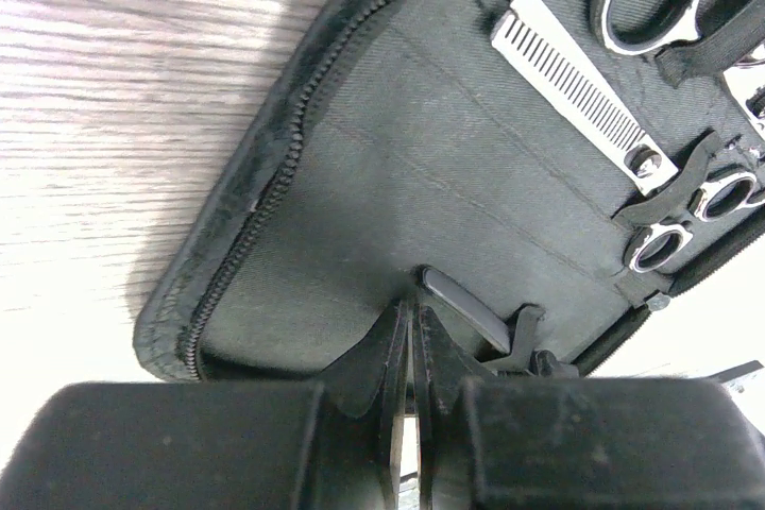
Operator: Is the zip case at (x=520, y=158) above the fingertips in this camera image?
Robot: yes
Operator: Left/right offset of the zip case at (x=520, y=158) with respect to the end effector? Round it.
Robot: 3 centimetres to the right
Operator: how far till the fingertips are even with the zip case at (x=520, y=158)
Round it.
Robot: 2 centimetres
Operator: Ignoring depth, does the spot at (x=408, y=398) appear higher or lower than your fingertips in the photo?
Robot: lower
